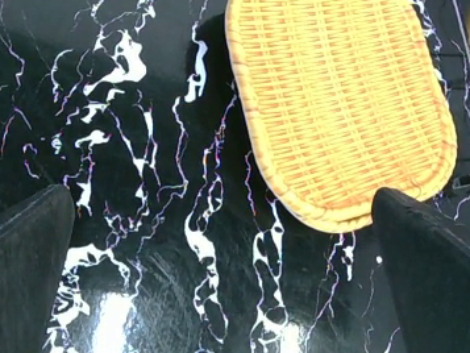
What distance separates the woven plate seen at x=341, y=95 from the camera?
415 mm.
Would pixel x=86, y=61 be more than 200 mm from the camera in this shot? Write 1 for yes and 0 for no.
1
What's the camera's distance to pixel x=90, y=190?
339 mm.
What's the distance to pixel x=16, y=108 from the camera position?
328 mm.
